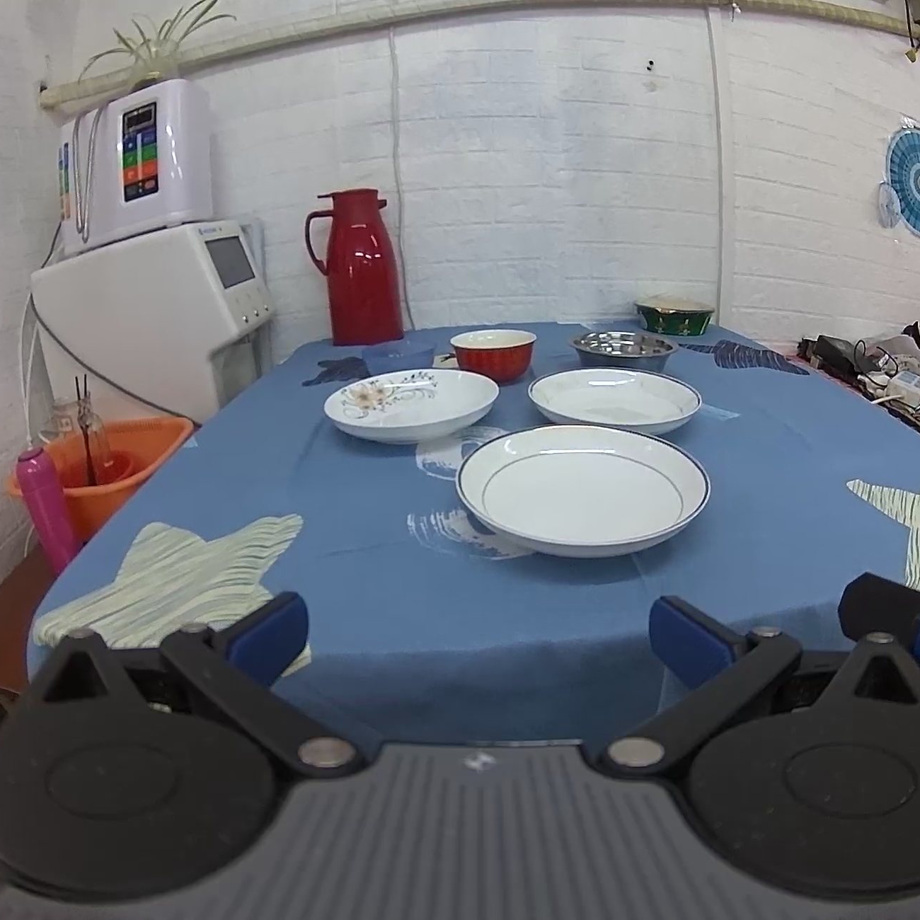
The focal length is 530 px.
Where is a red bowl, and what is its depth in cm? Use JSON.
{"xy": [493, 352], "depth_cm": 62.4}
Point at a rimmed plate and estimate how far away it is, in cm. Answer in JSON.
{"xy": [560, 490], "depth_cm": 39.8}
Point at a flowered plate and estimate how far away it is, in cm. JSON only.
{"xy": [406, 407], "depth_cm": 59.1}
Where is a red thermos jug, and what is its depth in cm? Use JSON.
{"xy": [359, 269], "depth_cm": 89.9}
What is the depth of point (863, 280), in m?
1.041
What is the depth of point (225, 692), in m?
0.070
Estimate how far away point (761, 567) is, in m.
0.308
